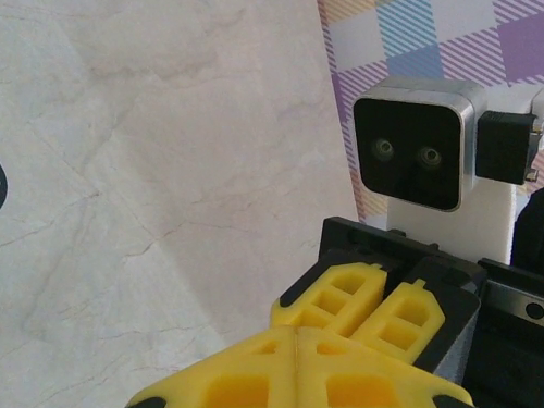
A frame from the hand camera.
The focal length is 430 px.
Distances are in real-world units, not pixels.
- How far apart, point to point, are pixel 476,50 and pixel 115,42?
- about 557 mm
- Pixel 198,124 to pixel 456,8, how far?
- about 504 mm
- Looking at this photo, what's the depth of pixel 394,0?
- about 690 mm
- I want to know how far pixel 115,42 is from the camera.
- about 309 mm
